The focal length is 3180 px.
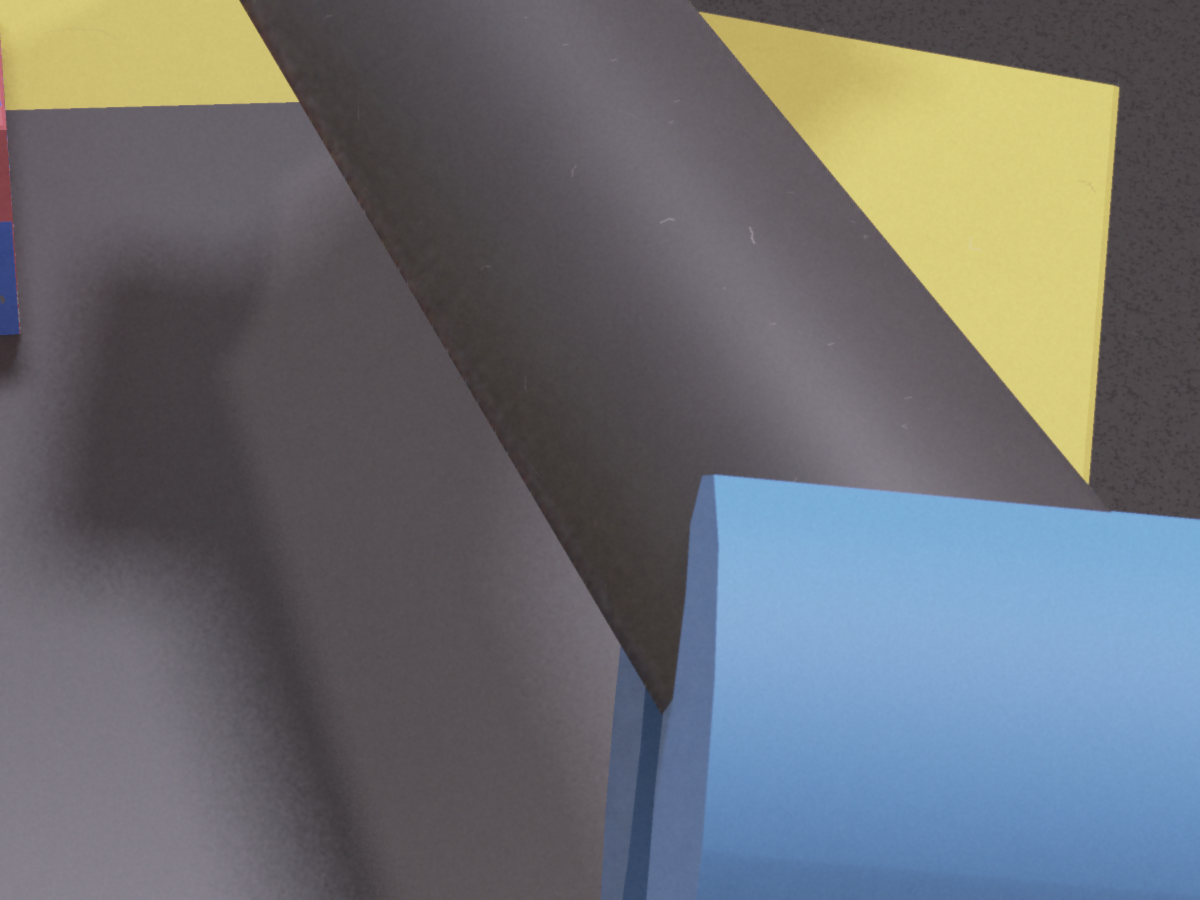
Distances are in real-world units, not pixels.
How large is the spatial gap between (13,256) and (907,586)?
1.547 ft

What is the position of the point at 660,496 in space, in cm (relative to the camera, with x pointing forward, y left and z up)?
(43.1, -0.8, -0.6)

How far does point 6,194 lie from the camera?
0.785 metres

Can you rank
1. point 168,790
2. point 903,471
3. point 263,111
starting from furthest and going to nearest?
point 263,111
point 168,790
point 903,471

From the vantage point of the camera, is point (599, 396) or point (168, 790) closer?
point (599, 396)

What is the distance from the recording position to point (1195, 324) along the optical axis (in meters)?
2.095

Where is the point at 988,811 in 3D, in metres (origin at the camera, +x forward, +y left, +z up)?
(0.360, -0.044, -0.041)

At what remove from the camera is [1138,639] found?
1.217 ft

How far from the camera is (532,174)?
18.94 inches

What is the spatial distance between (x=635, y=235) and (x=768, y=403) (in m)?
0.046

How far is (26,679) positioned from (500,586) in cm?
11.8

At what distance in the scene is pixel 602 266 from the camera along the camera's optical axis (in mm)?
460

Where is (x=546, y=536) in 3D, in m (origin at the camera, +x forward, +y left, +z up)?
(0.799, 0.013, -0.022)

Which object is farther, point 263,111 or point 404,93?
point 263,111

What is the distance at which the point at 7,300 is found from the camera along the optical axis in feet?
2.671

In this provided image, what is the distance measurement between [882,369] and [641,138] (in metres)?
0.068

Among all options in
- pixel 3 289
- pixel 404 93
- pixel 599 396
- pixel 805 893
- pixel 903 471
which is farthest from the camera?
pixel 3 289

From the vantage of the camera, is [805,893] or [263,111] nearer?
[805,893]

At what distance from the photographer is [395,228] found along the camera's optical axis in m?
0.516

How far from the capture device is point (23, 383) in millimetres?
815

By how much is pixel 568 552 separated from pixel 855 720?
11.5 cm

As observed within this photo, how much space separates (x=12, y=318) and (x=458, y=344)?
13.79 inches

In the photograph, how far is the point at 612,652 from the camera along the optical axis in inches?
30.61
